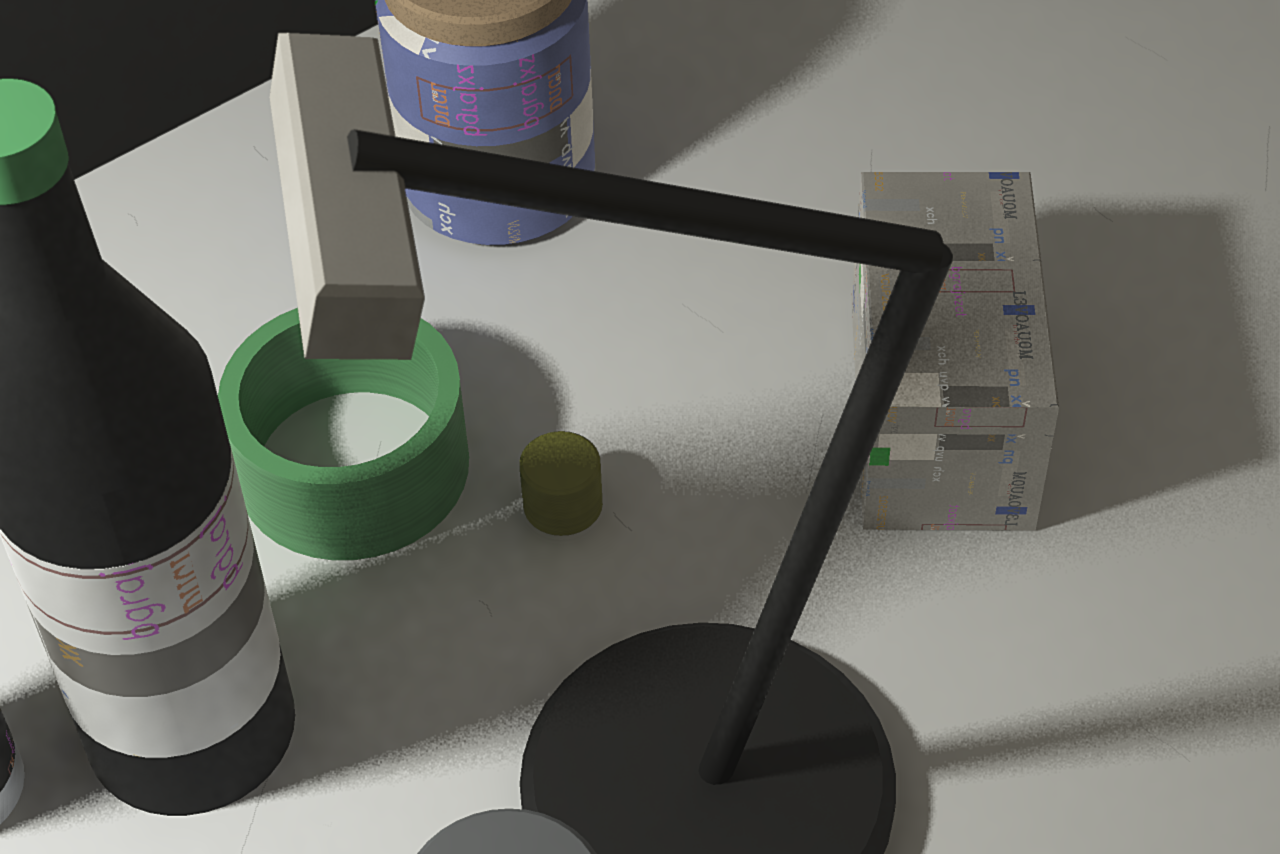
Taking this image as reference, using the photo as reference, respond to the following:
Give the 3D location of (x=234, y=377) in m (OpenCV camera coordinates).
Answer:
(-0.155, -0.019, 0.885)

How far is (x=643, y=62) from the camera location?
1063mm

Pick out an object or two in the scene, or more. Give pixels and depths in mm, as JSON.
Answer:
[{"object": "box", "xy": [963, 361], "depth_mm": 847}, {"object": "cylinder", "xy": [561, 483], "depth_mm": 875}]

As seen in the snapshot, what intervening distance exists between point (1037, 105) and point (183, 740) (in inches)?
19.22

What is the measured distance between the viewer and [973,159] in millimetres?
1020

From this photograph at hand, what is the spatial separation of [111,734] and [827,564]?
0.274 m

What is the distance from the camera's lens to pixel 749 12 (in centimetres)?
108.3

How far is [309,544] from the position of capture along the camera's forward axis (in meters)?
0.884

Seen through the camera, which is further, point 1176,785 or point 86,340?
point 1176,785

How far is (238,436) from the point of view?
0.867 m

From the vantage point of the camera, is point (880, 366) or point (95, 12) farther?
point (95, 12)

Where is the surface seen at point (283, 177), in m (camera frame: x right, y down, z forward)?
(-0.088, -0.061, 0.570)

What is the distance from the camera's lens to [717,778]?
80.2 cm

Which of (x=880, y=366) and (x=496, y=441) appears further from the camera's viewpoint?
(x=496, y=441)

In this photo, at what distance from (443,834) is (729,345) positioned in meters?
0.328

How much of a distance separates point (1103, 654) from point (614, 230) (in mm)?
285

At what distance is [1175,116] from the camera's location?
40.73 inches

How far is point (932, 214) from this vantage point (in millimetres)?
894
